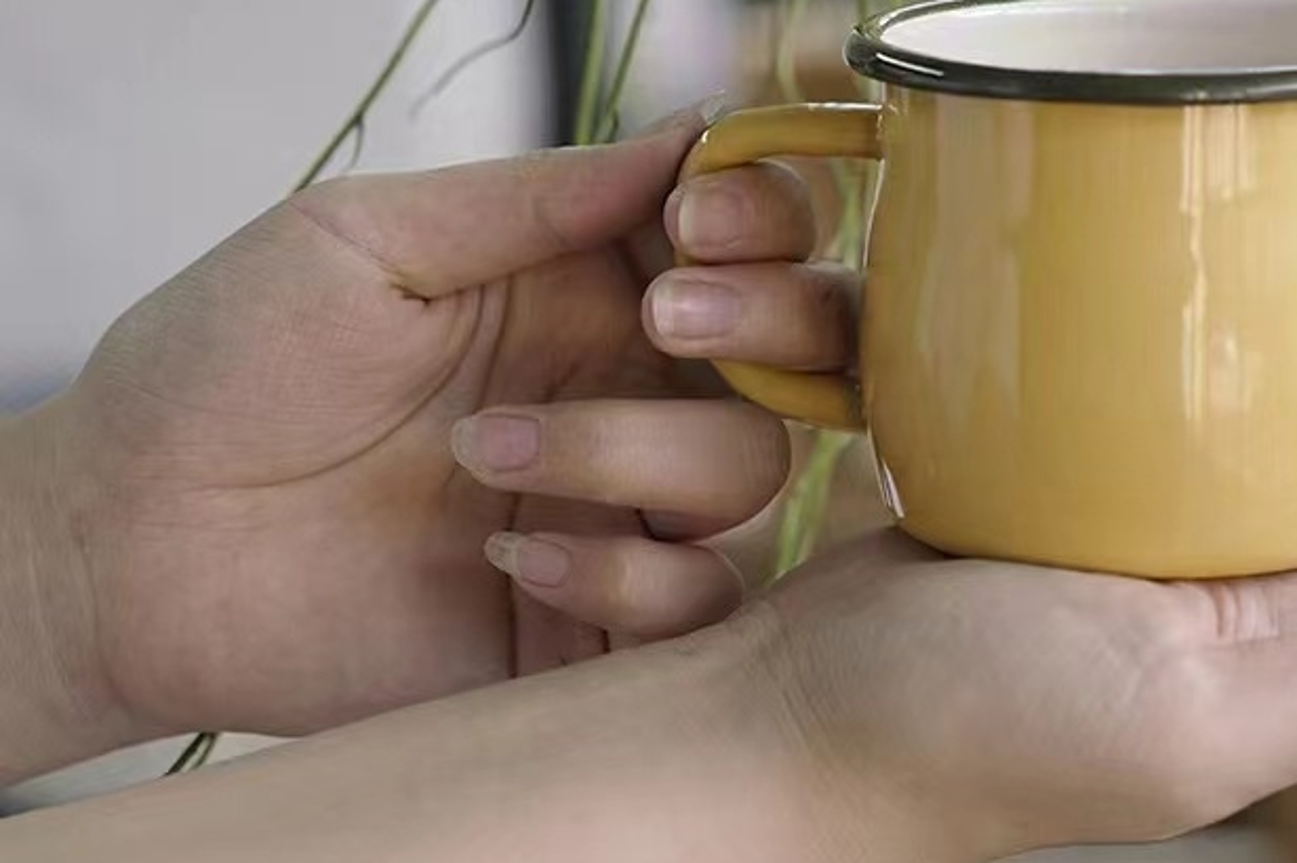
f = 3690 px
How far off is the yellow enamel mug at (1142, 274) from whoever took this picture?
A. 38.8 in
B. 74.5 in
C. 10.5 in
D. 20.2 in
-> D
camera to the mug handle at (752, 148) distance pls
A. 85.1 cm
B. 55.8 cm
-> B
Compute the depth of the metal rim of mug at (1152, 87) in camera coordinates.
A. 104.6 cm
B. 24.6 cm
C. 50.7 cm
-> C
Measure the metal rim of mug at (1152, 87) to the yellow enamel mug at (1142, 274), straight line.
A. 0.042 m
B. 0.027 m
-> B
